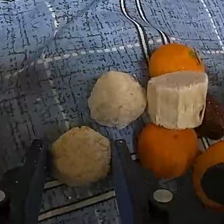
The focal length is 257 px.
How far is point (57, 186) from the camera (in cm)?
12.0
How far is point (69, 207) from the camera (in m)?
0.12
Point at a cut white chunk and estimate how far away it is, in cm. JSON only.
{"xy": [178, 99], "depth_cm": 11.0}
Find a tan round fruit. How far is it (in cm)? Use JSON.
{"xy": [80, 166], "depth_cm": 10.9}
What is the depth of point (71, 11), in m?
0.15
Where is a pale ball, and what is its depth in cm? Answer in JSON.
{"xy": [117, 97], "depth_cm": 12.8}
